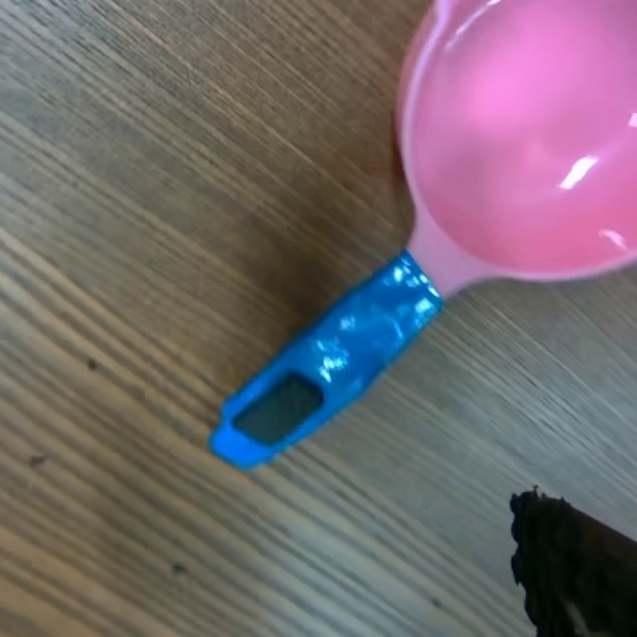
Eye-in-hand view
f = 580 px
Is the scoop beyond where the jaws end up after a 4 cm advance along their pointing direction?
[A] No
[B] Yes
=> [B] Yes
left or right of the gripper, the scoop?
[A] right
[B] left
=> [A] right
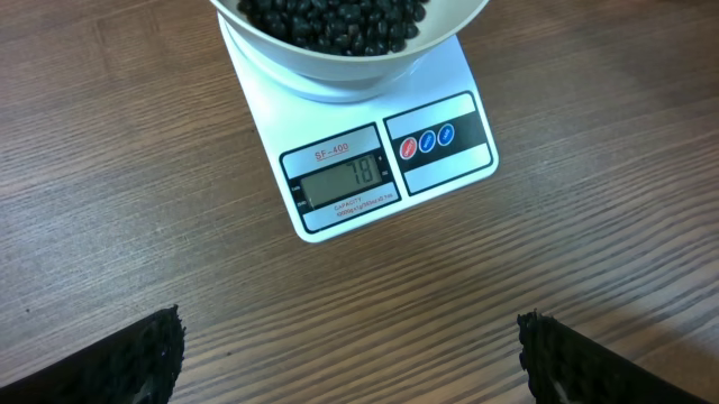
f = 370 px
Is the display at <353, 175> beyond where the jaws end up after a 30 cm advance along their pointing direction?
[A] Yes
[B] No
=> [B] No
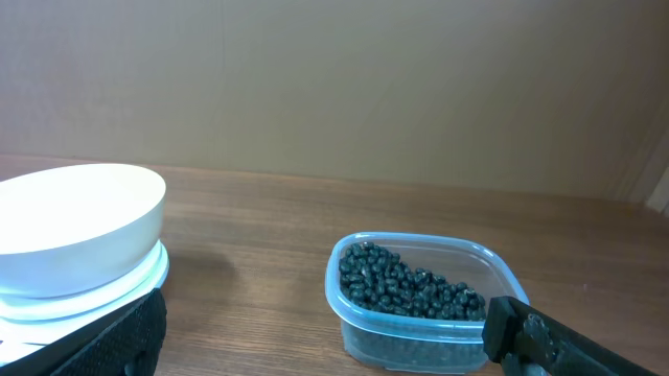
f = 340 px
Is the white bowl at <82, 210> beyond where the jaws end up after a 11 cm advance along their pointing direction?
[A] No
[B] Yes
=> [B] Yes
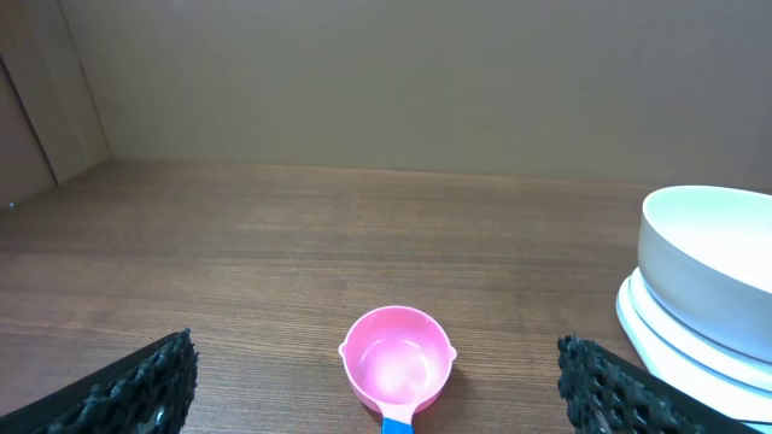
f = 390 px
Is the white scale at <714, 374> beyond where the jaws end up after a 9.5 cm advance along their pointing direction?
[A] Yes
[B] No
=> [A] Yes
